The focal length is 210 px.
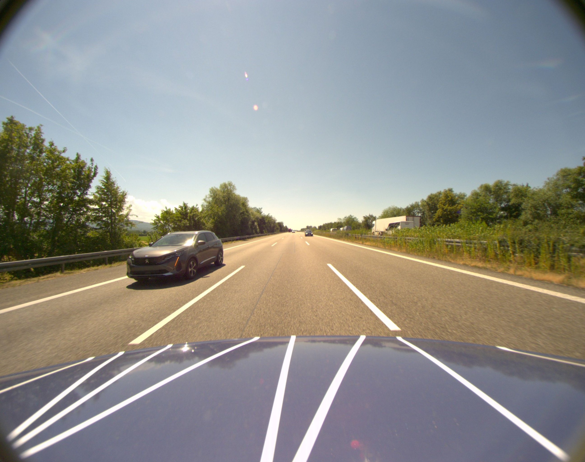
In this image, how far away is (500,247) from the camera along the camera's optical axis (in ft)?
25.9

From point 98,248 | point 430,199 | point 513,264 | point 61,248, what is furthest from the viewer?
point 430,199

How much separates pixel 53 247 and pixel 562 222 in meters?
43.6

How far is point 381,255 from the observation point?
11822mm

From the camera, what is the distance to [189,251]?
6.94m

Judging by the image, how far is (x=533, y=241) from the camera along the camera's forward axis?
703 cm

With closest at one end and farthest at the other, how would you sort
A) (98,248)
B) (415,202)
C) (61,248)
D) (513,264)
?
(513,264) < (61,248) < (98,248) < (415,202)

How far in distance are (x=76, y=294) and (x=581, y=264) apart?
45.8ft

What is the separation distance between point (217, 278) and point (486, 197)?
140ft

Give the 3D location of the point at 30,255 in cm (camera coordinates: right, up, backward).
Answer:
(-1278, -110, -997)

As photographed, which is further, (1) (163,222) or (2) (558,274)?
(1) (163,222)

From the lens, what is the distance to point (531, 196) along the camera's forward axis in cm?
2673

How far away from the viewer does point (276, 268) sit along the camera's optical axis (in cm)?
915

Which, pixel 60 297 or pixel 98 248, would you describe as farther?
pixel 98 248

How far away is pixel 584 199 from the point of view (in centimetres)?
2140

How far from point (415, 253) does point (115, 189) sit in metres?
20.4

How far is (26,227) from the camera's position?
33.6 feet

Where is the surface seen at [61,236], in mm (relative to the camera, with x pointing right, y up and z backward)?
(-13496, -210, -11966)

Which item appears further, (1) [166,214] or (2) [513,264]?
(1) [166,214]

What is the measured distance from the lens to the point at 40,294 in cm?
606

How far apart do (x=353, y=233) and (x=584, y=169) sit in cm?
2354

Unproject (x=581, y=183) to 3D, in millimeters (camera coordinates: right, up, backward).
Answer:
(30342, 5248, -21651)

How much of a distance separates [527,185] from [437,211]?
13.5 meters
